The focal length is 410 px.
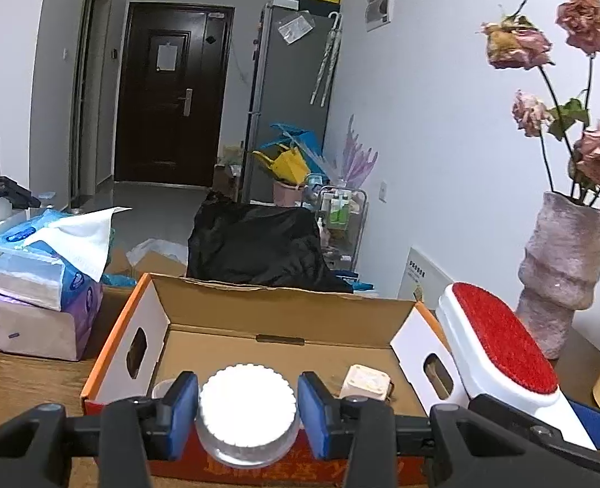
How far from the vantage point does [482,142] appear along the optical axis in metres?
1.18

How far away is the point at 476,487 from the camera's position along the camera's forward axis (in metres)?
0.06

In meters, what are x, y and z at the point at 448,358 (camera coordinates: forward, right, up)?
(0.395, 0.154, -0.113)

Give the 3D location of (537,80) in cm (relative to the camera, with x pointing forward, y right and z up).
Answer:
(91.8, 64.3, 44.5)

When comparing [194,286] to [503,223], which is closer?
[194,286]

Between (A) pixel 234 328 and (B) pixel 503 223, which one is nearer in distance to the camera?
(A) pixel 234 328

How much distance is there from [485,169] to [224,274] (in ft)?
3.12

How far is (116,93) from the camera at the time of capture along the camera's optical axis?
403.0cm

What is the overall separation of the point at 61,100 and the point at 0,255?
2.92 meters

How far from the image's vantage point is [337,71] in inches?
109.84

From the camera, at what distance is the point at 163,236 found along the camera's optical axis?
2917 millimetres

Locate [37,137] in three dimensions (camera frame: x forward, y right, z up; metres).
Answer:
(2.277, -1.692, 0.743)

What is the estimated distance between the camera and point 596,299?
690 mm

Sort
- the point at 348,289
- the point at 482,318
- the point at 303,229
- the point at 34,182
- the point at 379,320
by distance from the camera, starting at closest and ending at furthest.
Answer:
1. the point at 482,318
2. the point at 379,320
3. the point at 348,289
4. the point at 303,229
5. the point at 34,182

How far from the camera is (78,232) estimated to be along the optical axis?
0.39 metres

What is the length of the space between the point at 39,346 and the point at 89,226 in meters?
0.14

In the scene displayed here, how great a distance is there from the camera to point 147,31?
154.36 inches

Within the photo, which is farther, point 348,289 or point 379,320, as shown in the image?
point 348,289

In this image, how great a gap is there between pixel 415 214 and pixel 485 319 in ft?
4.67

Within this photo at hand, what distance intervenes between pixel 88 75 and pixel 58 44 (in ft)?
3.40

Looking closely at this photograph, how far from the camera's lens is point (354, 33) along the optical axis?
2425 mm

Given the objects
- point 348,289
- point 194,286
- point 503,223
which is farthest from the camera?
point 348,289

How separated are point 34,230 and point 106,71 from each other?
4015 millimetres
